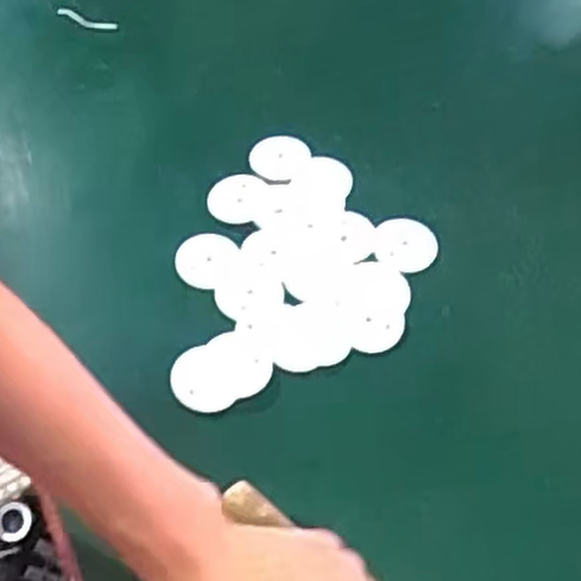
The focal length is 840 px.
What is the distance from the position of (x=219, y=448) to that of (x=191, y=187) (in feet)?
0.72

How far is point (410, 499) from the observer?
21.64 inches

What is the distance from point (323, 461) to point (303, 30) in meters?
0.44

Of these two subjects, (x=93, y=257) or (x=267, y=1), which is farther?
(x=267, y=1)

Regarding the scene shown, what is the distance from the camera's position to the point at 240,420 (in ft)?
1.82

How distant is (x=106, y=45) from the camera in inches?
29.69

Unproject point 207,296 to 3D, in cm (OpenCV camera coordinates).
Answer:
(-6.1, 0.4, 60.5)

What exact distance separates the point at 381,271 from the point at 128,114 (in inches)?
10.52

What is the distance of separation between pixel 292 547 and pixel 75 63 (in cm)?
50.3

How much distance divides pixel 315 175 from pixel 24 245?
9.26 inches

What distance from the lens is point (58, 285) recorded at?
0.60m

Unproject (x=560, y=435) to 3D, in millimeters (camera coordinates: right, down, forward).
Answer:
(170, 92, 577)

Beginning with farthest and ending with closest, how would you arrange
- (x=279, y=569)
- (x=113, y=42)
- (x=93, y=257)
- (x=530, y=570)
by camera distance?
(x=113, y=42)
(x=93, y=257)
(x=530, y=570)
(x=279, y=569)

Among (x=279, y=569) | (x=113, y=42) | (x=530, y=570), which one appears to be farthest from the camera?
(x=113, y=42)

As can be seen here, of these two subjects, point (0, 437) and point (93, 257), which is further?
point (93, 257)

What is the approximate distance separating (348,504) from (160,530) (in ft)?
0.61

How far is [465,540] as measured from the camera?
541 millimetres

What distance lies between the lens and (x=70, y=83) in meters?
0.73

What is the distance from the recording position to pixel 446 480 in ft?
1.84

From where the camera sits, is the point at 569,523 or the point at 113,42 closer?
the point at 569,523

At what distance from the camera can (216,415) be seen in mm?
554

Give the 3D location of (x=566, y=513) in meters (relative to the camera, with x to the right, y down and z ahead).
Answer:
(0.166, 0.136, 0.553)

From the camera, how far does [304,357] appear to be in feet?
1.91
